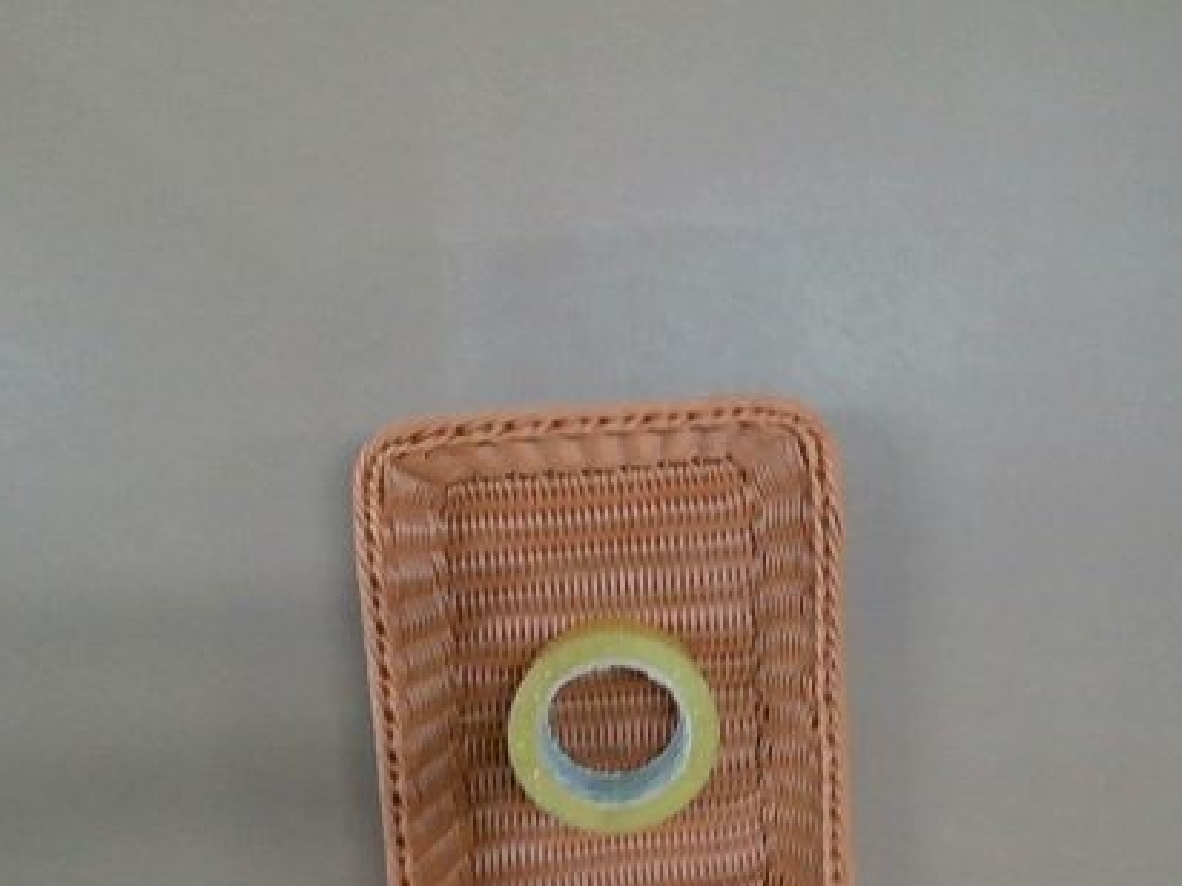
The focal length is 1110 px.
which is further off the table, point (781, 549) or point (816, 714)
point (816, 714)
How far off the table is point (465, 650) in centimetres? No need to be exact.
0 centimetres
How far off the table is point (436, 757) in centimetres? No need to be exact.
2 centimetres
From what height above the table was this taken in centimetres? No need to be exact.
62 centimetres
